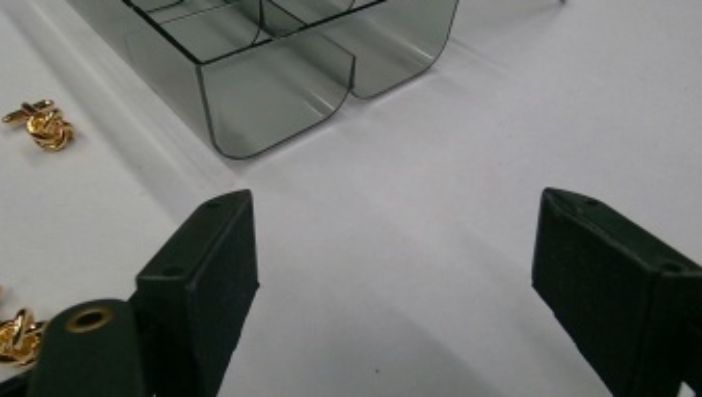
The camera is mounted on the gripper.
So how far away from us is the spot at pixel <368, 67> in this picture? (in mm) Answer in JSON. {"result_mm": 177}
Compared with the spot at pixel <360, 80>, is the spot at pixel <584, 373> closer to the camera? Answer in JSON. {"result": true}
Need depth of the spot at pixel <597, 144> from the camera. (in mm) Answer in JSON. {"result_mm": 186}
What distance separates the spot at pixel <576, 306> from the spot at pixel <565, 136>? (in mm) Answer in JSON. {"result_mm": 126}
Could you check which is nearer to the camera, the spot at pixel <565, 136> or the spot at pixel <576, 306>? Answer in JSON. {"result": "spot at pixel <576, 306>"}
what is distance between the spot at pixel <597, 144> and the spot at pixel <584, 373>
(in mm) Answer in JSON. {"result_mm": 103}
The spot at pixel <424, 107> — depth? (in mm) Answer in JSON. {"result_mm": 194}
